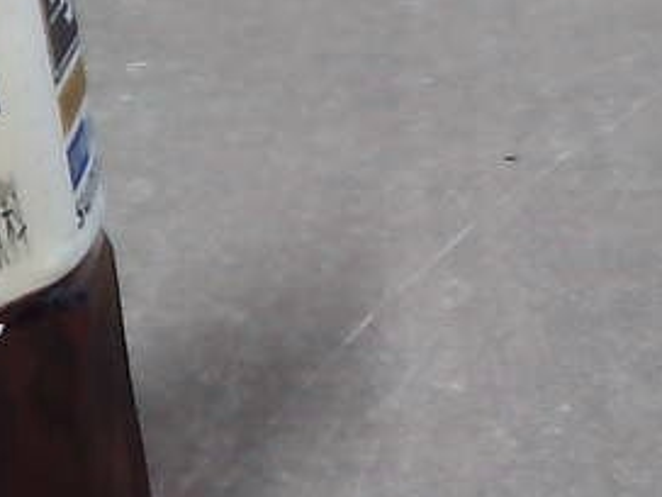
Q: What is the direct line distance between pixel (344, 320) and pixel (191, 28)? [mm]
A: Around 263 millimetres, point to point.
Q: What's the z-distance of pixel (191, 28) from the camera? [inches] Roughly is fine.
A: Close to 22 inches.
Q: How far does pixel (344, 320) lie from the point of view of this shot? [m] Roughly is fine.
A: Estimated at 0.35 metres.
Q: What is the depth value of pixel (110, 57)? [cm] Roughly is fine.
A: Roughly 53 centimetres.
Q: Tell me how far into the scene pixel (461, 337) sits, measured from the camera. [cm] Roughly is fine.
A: Roughly 34 centimetres from the viewpoint.
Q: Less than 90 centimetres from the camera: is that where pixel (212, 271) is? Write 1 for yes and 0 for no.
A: 1
